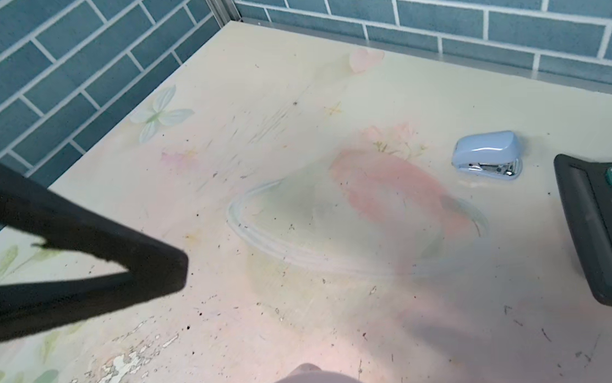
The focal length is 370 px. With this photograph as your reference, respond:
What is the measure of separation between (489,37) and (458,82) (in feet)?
0.220

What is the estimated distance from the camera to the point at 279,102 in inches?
20.49

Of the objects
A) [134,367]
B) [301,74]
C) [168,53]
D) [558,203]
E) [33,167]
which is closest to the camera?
[558,203]

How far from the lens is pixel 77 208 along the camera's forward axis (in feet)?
0.360

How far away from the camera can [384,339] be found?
0.943ft

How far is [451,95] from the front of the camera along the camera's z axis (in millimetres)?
420

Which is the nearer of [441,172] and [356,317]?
[356,317]

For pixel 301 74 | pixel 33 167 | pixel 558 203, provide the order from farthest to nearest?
pixel 33 167
pixel 301 74
pixel 558 203

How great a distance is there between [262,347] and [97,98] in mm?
509

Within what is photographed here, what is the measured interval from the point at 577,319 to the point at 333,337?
18.7 cm

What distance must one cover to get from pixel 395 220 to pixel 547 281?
13.7cm

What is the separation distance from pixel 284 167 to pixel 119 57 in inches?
15.19

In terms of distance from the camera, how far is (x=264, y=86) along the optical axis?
55.5 cm

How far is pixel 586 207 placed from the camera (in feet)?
0.851

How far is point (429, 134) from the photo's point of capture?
39.7cm

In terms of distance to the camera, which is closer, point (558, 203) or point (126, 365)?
point (558, 203)

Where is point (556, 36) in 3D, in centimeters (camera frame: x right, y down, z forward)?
(27.2, -15.6, 37.6)

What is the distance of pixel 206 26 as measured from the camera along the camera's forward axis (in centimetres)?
74.0

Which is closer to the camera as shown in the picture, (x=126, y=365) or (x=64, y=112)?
(x=126, y=365)

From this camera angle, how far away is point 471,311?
0.276 meters

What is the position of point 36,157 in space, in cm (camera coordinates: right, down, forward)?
(-39.4, -4.4, 61.4)

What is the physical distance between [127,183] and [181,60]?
0.294m

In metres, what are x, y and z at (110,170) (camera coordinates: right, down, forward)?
(-0.263, -0.025, 0.553)
